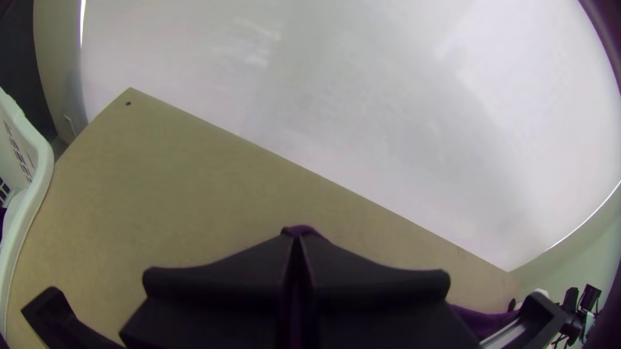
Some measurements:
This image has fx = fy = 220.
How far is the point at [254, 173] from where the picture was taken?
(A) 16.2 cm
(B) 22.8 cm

B

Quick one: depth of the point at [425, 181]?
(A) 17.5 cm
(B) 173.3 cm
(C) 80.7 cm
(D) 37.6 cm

D

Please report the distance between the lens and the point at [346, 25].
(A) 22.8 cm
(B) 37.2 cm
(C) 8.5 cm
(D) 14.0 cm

A

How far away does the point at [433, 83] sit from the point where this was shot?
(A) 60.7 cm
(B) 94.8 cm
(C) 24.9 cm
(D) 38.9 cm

C

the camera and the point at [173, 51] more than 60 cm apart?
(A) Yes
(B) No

B

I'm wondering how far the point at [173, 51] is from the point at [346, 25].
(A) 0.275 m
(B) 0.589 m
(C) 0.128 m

A

